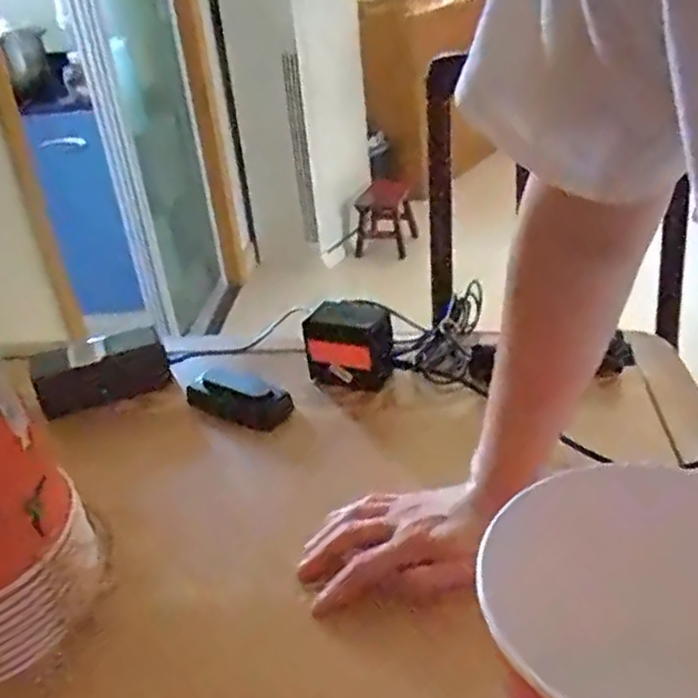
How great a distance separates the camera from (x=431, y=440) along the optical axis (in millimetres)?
666

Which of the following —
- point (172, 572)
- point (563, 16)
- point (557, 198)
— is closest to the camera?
point (563, 16)

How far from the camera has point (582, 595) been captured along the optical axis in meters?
0.447

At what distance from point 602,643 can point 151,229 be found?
2.189 meters

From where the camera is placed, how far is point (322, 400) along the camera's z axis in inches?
28.36

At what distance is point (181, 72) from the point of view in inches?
95.44

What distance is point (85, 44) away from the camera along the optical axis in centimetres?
200.6

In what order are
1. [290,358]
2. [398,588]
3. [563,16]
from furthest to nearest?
[290,358], [398,588], [563,16]

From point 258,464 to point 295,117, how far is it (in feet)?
7.479

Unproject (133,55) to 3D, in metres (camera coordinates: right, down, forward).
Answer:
(-0.630, -0.856, 2.167)

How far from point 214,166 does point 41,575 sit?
93.45 inches

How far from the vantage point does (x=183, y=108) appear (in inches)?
96.09

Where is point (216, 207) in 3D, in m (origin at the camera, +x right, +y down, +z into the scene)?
(-0.485, -0.517, 2.716)

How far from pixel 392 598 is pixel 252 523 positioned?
155 millimetres

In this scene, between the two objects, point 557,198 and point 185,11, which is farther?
point 185,11

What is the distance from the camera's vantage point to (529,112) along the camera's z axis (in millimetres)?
366

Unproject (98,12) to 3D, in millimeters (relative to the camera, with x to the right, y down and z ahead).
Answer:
(-676, -905, 1997)

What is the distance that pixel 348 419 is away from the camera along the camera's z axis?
69.4 centimetres

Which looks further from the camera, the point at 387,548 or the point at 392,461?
the point at 392,461

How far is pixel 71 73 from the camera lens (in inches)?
95.74

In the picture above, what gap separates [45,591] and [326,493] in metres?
0.231

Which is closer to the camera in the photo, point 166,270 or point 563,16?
point 563,16

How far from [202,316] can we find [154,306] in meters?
0.204
